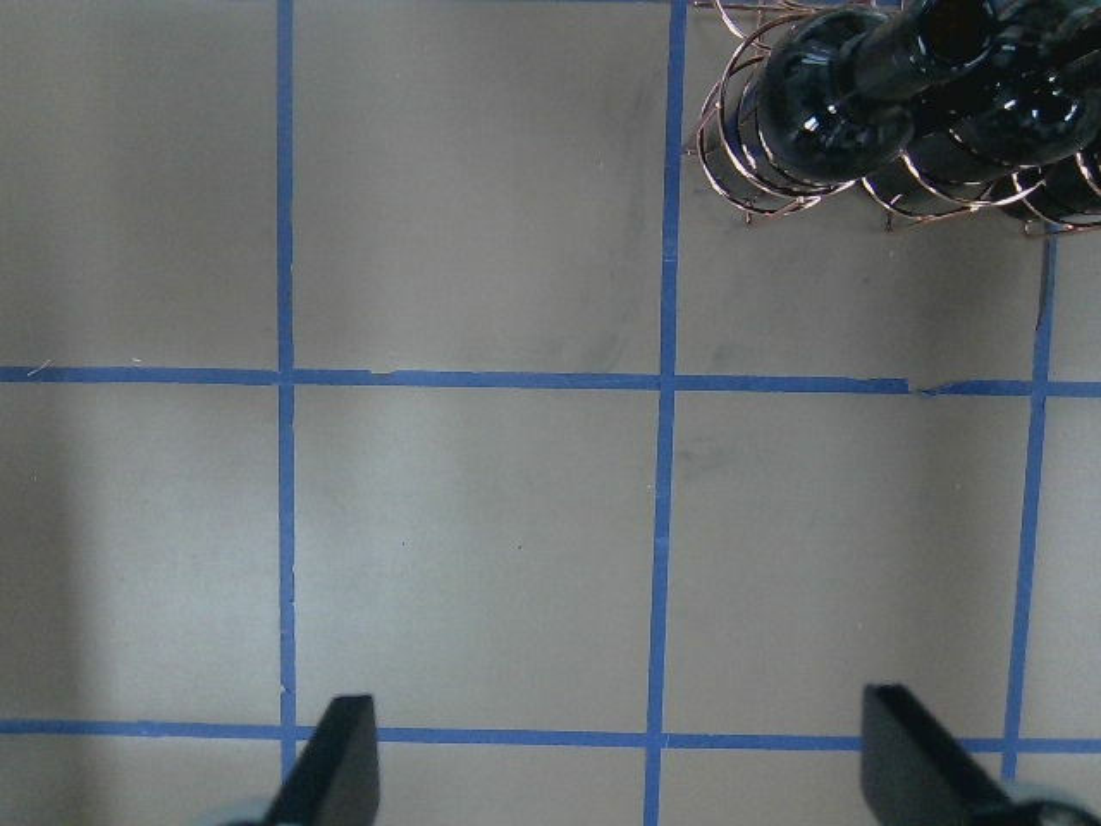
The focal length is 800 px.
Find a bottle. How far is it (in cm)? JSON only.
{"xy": [819, 119], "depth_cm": 32.6}
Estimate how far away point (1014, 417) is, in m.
0.51
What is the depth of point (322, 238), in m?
0.50
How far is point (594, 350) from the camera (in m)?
0.51
